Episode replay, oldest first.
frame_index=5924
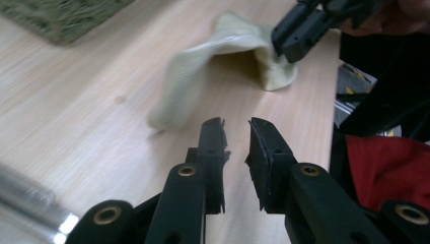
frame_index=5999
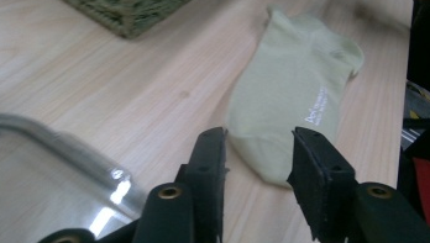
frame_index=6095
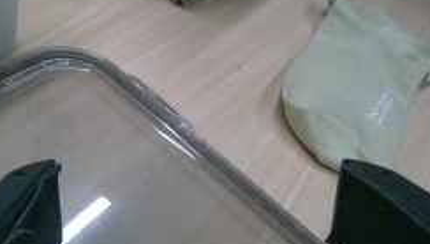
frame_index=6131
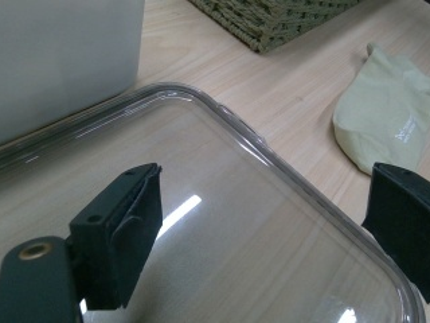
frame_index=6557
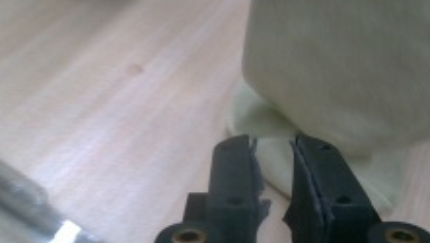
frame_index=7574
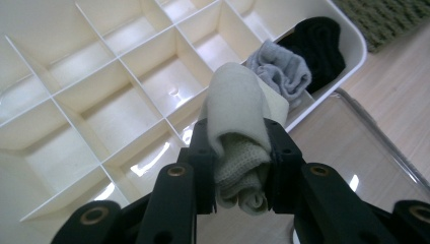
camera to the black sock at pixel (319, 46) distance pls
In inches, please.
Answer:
7.5
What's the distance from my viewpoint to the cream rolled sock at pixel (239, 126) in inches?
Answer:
3.2
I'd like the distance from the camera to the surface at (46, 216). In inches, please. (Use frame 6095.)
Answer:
3.2
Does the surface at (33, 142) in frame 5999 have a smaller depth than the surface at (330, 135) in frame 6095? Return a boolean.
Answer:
true
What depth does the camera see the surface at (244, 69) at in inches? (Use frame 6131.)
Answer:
9.0
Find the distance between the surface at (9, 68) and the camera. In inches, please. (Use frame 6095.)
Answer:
6.4
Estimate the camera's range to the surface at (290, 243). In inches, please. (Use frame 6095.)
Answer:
6.5
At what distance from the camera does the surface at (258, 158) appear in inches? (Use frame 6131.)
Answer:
7.0
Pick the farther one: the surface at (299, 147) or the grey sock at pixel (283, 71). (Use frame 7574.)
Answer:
surface at (299, 147)
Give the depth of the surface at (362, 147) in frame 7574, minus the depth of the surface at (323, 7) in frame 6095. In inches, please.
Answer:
-2.5
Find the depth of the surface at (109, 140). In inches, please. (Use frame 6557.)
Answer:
5.8
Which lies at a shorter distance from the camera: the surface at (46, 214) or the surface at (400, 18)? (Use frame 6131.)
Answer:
surface at (46, 214)
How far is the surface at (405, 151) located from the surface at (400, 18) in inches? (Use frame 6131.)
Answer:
10.0
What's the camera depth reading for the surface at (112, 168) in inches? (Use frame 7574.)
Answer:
7.0
